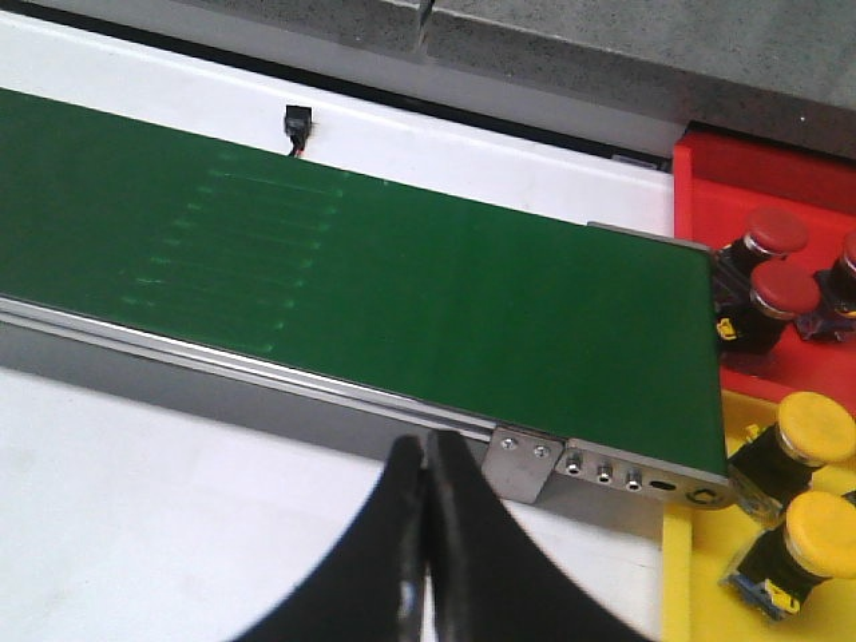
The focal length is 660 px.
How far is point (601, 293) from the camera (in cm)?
36.6
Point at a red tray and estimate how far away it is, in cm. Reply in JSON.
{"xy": [726, 177], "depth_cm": 54.0}
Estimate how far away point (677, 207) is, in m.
0.478
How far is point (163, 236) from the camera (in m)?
0.358
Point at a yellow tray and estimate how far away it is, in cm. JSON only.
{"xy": [702, 611], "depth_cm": 33.0}
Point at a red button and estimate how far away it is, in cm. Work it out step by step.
Position in the image: (777, 230)
Edges: (748, 230), (807, 230)
Size in pixels = 807 - 748 = 59 px
Real size: about 3.6 cm
Distance = focal length * real size / size in pixels = 660 * 3.6 / 59 = 40.3 cm
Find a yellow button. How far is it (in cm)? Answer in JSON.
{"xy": [816, 424], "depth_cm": 31.6}
